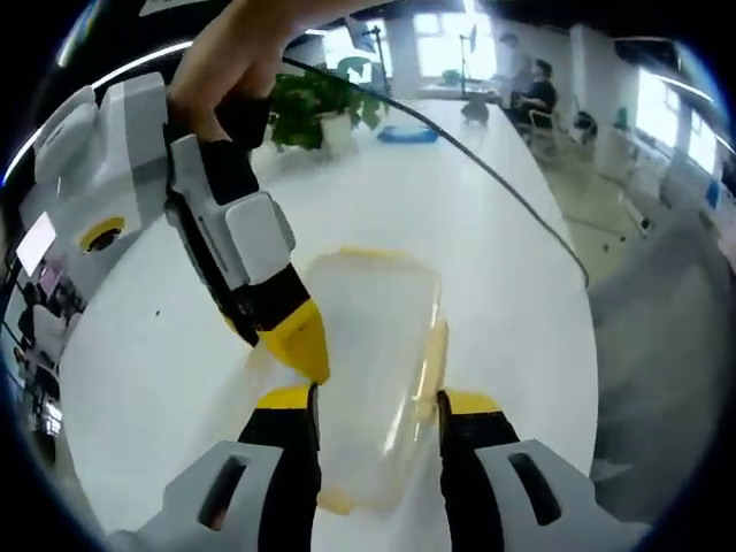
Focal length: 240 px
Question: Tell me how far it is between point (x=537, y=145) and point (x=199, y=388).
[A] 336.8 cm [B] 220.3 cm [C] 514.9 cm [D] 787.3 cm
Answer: A

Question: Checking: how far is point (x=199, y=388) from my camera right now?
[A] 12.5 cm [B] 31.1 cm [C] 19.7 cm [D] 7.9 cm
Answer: C

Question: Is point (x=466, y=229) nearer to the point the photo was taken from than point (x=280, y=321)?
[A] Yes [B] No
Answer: B

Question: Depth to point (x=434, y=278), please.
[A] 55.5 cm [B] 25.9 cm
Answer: B

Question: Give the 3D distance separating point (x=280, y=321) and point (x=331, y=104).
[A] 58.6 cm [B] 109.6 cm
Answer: A

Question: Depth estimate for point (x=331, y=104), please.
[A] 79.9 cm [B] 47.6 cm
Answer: B

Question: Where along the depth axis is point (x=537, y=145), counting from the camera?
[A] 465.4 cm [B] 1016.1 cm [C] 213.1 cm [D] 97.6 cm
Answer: C

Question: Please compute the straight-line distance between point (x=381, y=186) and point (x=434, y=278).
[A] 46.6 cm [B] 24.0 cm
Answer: B

